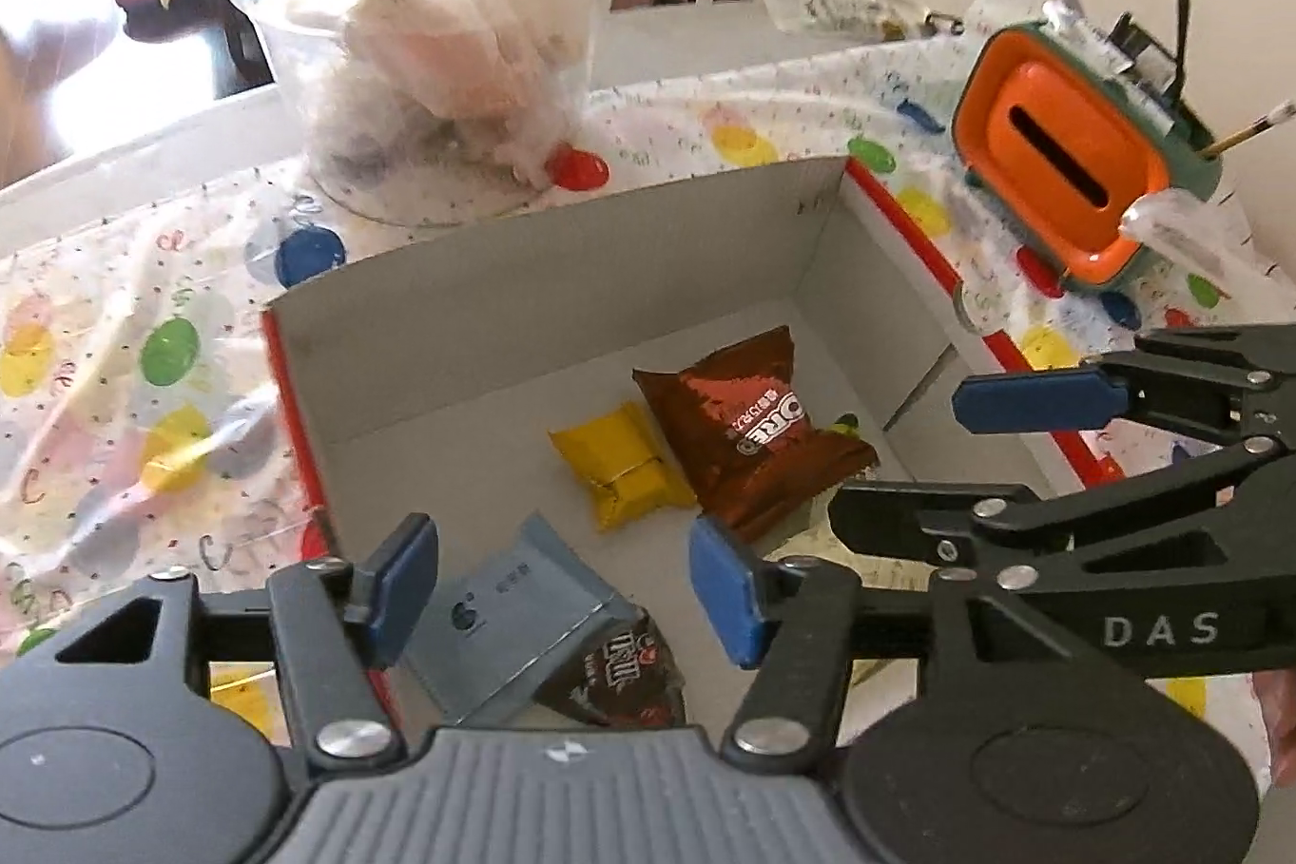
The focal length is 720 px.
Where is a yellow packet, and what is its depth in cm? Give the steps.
Position in the image: (626, 477)
Edges: (593, 418), (647, 513)
Size in pixels = sqrt((647 - 593)^2 + (513 - 418)^2) = 109 px
Actual size: about 5.0 cm
Distance = focal length * actual size / size in pixels = 720 * 5.0 / 109 = 33.0 cm
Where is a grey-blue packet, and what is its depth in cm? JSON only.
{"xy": [516, 610], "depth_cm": 27.6}
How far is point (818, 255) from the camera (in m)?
0.37
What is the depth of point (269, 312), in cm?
24.7
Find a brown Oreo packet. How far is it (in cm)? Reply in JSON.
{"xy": [754, 444], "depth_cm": 30.0}
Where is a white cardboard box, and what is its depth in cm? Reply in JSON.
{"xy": [573, 259], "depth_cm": 30.9}
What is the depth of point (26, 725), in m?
0.05
